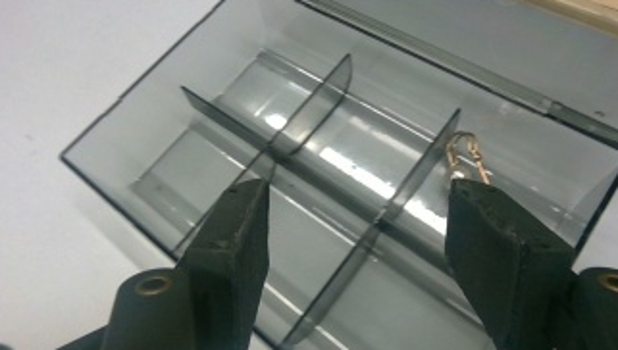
the depth at the small gold-coloured clasp at (466,156)? Measure in centimeters. Round it. Reply in plain English.

The photo places the small gold-coloured clasp at (466,156) at a depth of 19 cm.

Calculate the distance from the small gold-coloured clasp at (466,156) to pixel (563,85). Measure in centimeters. Round it. Reply in plain English.

The distance from the small gold-coloured clasp at (466,156) to pixel (563,85) is 6 cm.

Say which is nearer to the lens: pixel (95,52) or pixel (243,8). Reply in plain English.

The nearer to the camera, of pixel (95,52) and pixel (243,8), is pixel (243,8).

Pixel (235,95) and pixel (453,325): which of them is farther from the lens? Reply in plain English.

Seen from the camera, of pixel (235,95) and pixel (453,325) the further one is pixel (235,95).

